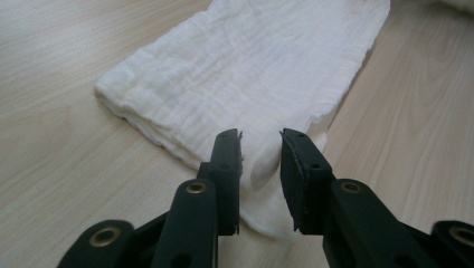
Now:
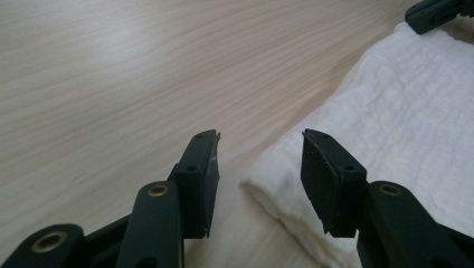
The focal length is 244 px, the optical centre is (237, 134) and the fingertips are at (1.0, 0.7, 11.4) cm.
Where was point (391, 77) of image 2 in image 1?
[243, 4]
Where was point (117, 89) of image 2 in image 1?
out of view
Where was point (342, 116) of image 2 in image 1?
[183, 32]
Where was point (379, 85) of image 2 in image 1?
[228, 9]
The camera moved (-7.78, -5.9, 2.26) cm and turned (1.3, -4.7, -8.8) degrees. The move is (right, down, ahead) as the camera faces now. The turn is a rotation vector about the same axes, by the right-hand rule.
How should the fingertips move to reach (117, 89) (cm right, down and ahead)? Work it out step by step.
Match in image 1: out of view, so can't triangulate
Depth ≈ 15.2 cm
Right of the camera = (x - centre x) * depth / focal length = (117 - 237) * 15.2 / 244 = -7.5 cm
Down from the camera = (y - centre y) * depth / focal length = (89 - 134) * 15.2 / 244 = -2.8 cm
From the fingertips = (right, down, depth) - fingertips = (-7.5, -2.8, 15.2) - (1.0, 0.7, 11.4) = (-8.5, -3.5, 3.8) cm
If I closed now, would that point be between the fingertips? no
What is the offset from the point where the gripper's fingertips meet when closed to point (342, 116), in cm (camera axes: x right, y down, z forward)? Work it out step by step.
Match in image 1: (183, 32)
Lens distortion: small
With the camera's turn undone = (183, 32) rotated by (-1.3, 4.7, 8.8) degrees = (219, 34)
Shift in x = 219 - 342 = -123 px
Pixels from centre = 219 - 237 = -18 px
Depth = (focal length * move right - pixels from centre * move ahead) / shift = (244 * (-7.78) - (-18) * 2.26) / (-123) = (-1898.32 - (-40.68)) / (-123) = -1857.64 / (-123) = 15.1 cm
Right of the camera = (x - centre x) * depth / focal length = (342 - 237) * 15.1 / 244 = 6.5 cm
Down from the camera = (y - centre y) * depth / focal length = (116 - 134) * 15.1 / 244 = -1.1 cm
From the fingertips = (right, down, depth) - fingertips = (6.5, -1.1, 15.1) - (1.0, 0.7, 11.4) = (5.5, -1.8, 3.7) cm
If I closed now, would that point be between the fingertips? no
